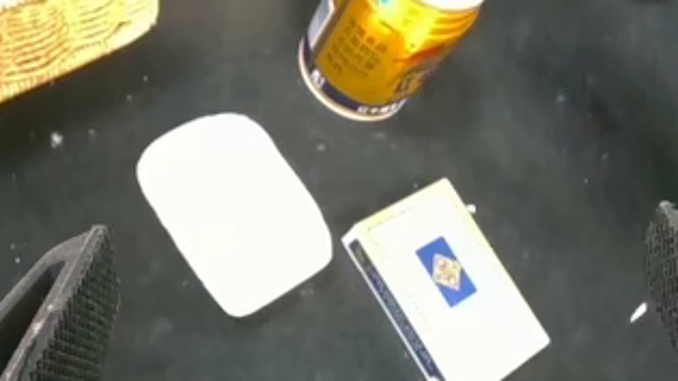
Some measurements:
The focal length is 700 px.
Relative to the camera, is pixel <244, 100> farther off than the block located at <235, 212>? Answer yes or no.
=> yes
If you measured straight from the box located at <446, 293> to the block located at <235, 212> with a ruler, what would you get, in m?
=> Roughly 0.105m.
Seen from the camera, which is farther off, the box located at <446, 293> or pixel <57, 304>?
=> The box located at <446, 293> is deeper.
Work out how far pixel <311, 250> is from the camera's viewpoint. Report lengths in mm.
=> Around 308mm.
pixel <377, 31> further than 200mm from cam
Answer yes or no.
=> yes
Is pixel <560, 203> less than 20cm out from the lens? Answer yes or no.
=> no
